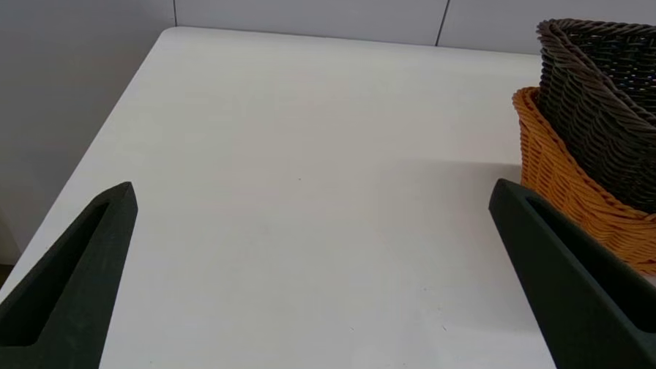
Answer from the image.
The difference in camera distance, the white table @ column 285, row 238 minus the surface at column 367, row 342, is 66 mm.
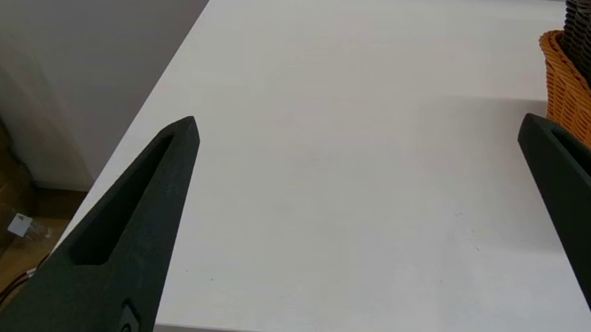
The difference in camera distance, the surface at column 79, row 140 minus the surface at column 571, row 167, is 933 mm.
